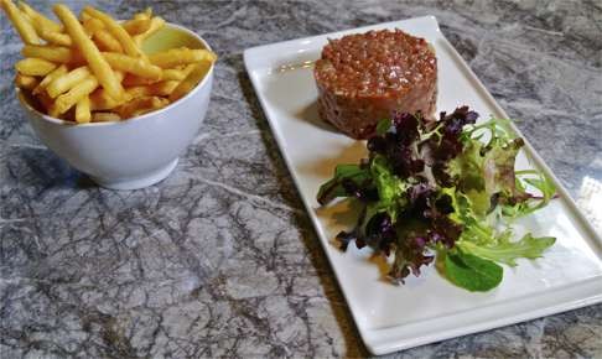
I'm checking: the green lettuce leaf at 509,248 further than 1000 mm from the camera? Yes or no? No
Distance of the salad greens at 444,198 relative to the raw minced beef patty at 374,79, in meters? 0.141 m
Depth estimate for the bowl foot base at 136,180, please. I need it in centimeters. 72.8 cm
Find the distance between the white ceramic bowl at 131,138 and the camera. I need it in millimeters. 671 mm
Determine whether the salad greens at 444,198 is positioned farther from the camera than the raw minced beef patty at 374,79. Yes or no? No
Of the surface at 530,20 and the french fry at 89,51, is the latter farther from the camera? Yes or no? No
